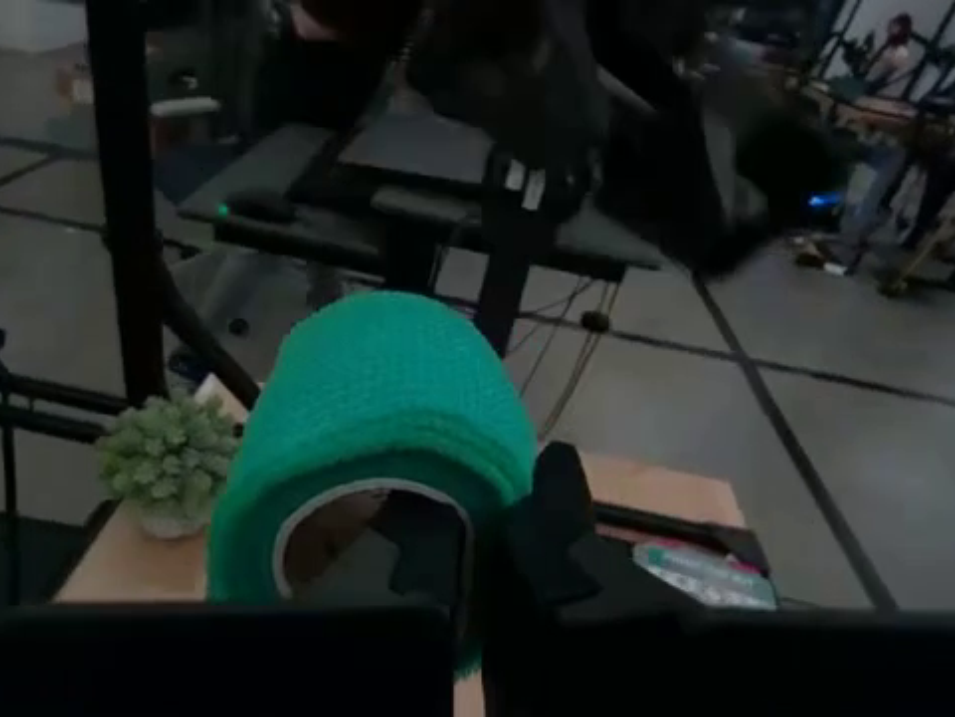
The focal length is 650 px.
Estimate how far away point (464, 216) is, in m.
0.98
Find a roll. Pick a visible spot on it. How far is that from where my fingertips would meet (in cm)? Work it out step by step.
Where the fingertips would meet: at (453, 470), depth ~ 10.9 cm
Roll: at (388, 411), depth ~ 8.5 cm
Ahead = object depth - fingertip depth = 8.5 - 10.9 = -2.4 cm
Right of the fingertips ~ -1.1 cm
Down from the fingertips ~ -1.2 cm
Straight-line distance = sqrt(ahead**2 + right**2 + down**2) = sqrt((-2.4)**2 + (-1.1)**2 + (-1.2)**2) = 2.9 cm
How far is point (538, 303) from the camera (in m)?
2.87
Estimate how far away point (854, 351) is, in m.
2.93
